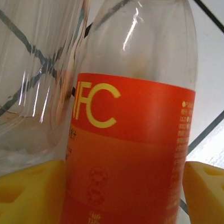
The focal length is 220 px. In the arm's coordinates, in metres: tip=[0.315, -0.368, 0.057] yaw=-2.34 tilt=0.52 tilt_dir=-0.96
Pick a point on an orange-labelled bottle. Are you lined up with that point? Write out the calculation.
Orange-labelled bottle: pixel (131, 139)
Spot straight below the gripper: (124, 171)
Error right in the picture ~ 0.002 m
Error up in the picture ~ 0.016 m
Picture right, in the arm's axes = (cos(yaw), sin(yaw)) = (cos(-2.34), sin(-2.34)) = (-0.696, -0.718)
Picture up, in the arm's axes = (-sin(yaw), cos(yaw)) = (0.718, -0.696)
Move = error right * picture right + error up * picture up = 0.002 * (-0.696, -0.718) + 0.016 * (0.718, -0.696) = (0.010, -0.013) m
Target = tip + move = (0.315, -0.368) + (0.010, -0.013) = (0.325, -0.381) m
Distance to move = sqrt(0.010**2 + (-0.013)**2) = 0.016 m
Lined up (within 0.02 m)? 0.016 < 0.02, so yes
